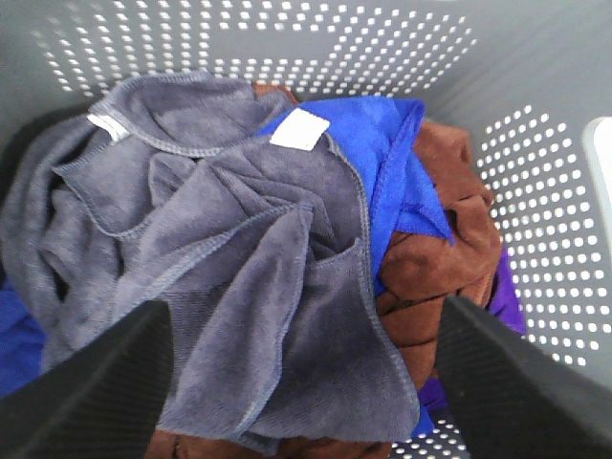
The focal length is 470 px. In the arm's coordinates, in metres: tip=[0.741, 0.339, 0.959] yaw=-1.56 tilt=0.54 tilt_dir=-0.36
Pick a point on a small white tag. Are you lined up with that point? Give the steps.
Small white tag: pixel (302, 128)
Spot straight below the gripper: (246, 303)
Error right in the picture ≈ 0.036 m
Error up in the picture ≈ 0.105 m
Picture right, in the arm's axes = (cos(yaw), sin(yaw)) = (cos(-1.56), sin(-1.56)) = (0.011, -1.000)
Picture up, in the arm's axes = (-sin(yaw), cos(yaw)) = (1.000, 0.011)
Move = error right · picture right + error up · picture up = 0.036 · (0.011, -1.000) + 0.105 · (1.000, 0.011) = (0.105, -0.035) m
Goal = tip + move = (0.741, 0.339) + (0.105, -0.035) = (0.846, 0.304) m
Length of the move = √(0.105² + (-0.035)²) = 0.111 m
Lined up (within 0.02 m)? 0.111 ≥ 0.02, so no
